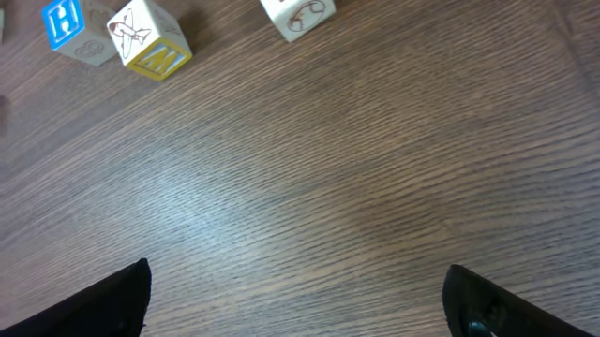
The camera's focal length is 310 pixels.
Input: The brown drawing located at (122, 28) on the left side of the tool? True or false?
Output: True
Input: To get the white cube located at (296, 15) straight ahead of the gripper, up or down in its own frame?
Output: up
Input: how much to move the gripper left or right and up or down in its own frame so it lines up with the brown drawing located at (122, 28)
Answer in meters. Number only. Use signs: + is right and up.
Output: [-0.102, 0.072]
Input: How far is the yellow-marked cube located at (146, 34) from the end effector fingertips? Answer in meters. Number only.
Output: 0.158
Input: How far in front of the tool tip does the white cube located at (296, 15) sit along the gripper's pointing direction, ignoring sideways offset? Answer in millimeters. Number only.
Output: 101
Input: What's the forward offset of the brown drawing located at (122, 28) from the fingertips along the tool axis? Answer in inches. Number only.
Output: 4.7
